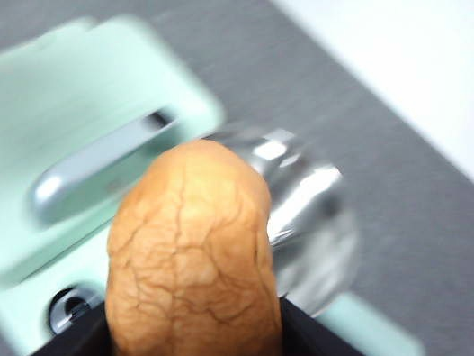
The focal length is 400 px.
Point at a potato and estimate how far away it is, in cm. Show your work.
Pixel: (192, 311)
Edge pixels: (106, 296), (274, 281)
Span in pixels = √((274 - 106)² + (296 - 281)²) = 169 px
Physical span ≈ 4.3 cm
Distance from the camera = focal length · physical span / span in pixels = 400 · 4.3 / 169 = 10.2 cm
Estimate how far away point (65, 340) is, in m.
0.095
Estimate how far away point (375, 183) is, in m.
0.528
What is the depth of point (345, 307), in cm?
30.4
